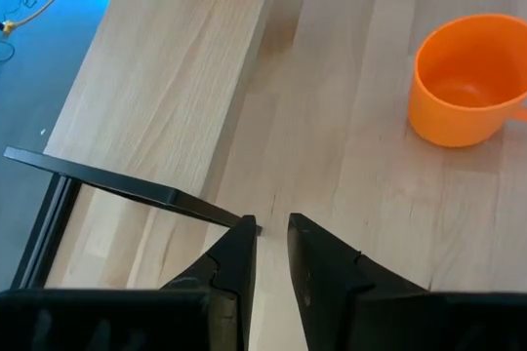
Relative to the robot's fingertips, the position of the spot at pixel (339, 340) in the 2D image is lower.
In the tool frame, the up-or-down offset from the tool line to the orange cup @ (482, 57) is 6.2 centimetres up.
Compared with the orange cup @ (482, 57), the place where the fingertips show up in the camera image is lower.
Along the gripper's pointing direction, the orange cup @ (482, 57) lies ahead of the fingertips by 19.9 centimetres.
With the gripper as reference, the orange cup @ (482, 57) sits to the right.
